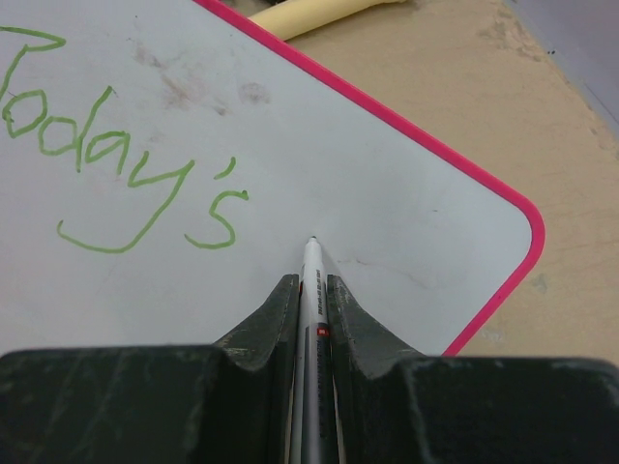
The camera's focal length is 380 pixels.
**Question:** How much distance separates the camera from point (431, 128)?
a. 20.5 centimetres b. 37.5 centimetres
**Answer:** b.

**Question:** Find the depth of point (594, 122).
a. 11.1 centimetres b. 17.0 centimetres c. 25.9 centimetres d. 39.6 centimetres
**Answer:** d.

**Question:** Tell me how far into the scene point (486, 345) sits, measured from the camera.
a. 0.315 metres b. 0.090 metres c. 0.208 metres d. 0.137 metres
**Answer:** a.

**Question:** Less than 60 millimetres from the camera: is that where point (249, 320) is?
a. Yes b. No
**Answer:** b.

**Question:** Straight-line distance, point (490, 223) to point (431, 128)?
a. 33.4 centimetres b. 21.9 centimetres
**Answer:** b.

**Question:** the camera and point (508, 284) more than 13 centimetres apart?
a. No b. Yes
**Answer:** b.

